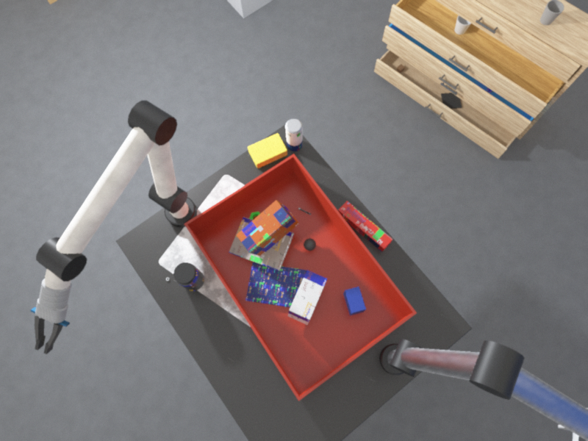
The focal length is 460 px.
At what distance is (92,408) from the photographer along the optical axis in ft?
6.902

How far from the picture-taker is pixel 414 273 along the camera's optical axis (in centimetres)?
142.4

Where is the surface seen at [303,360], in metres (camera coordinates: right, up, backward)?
(0.029, -0.414, -1.348)

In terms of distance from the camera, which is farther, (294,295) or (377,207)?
(377,207)

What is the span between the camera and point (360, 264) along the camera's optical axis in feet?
4.702

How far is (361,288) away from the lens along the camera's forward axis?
1.410 m

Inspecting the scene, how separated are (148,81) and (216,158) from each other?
65.2 cm

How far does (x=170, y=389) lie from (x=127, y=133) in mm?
1389

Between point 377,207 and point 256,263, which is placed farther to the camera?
point 377,207

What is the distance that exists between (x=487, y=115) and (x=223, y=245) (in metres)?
1.640

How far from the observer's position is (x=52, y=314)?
45.24 inches

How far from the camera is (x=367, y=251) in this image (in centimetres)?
132.6

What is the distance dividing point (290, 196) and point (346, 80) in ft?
4.467

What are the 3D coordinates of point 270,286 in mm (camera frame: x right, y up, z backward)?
(-74, -203, -1406)

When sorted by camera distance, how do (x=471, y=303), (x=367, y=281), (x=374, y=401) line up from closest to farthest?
1. (x=374, y=401)
2. (x=367, y=281)
3. (x=471, y=303)

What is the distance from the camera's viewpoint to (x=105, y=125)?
256.7cm

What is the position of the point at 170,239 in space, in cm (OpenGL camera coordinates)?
(-40.1, -6.1, -147.8)

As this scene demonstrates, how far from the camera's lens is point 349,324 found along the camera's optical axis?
4.518 feet

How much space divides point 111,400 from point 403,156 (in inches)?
74.38

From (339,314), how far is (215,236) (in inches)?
18.28

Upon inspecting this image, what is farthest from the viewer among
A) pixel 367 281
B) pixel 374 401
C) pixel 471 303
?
pixel 471 303

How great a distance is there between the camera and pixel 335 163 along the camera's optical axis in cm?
245.9
